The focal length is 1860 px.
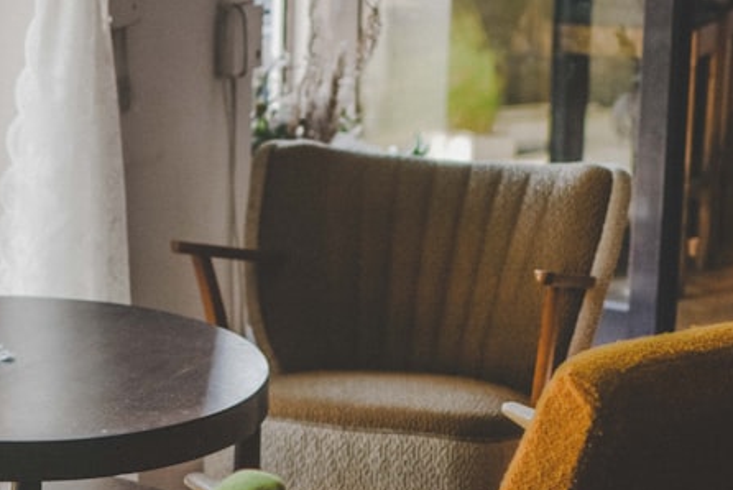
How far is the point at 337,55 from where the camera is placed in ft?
14.3

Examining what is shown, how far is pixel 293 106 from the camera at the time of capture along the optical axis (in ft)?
14.0

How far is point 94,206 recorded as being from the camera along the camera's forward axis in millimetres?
3236

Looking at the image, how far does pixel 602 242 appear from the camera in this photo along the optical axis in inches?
128

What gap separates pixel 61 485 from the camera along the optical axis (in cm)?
289

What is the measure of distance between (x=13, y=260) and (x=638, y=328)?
5.75 ft

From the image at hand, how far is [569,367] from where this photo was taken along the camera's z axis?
181cm

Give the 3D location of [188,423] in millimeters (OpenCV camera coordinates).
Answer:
(-219, 219, 2274)

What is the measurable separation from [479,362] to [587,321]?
252mm

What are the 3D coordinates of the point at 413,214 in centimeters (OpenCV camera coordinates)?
(9, -6, 340)

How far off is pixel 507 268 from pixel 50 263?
81cm

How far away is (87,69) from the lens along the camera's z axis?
3.21m

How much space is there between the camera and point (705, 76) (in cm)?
569

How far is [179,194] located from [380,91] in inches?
55.5

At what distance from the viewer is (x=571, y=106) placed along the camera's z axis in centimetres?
483

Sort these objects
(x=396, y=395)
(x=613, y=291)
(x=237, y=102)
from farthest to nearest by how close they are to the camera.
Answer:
1. (x=613, y=291)
2. (x=237, y=102)
3. (x=396, y=395)

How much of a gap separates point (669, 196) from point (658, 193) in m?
0.04

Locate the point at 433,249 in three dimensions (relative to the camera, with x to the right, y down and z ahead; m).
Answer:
(0.12, 0.01, 3.38)

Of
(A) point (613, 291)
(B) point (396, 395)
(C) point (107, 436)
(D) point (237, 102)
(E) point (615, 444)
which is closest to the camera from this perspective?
(E) point (615, 444)

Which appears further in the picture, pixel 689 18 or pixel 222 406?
pixel 689 18

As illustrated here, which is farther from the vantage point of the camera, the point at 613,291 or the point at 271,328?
the point at 613,291

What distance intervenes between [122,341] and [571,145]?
2392mm

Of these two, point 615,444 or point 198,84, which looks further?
point 198,84
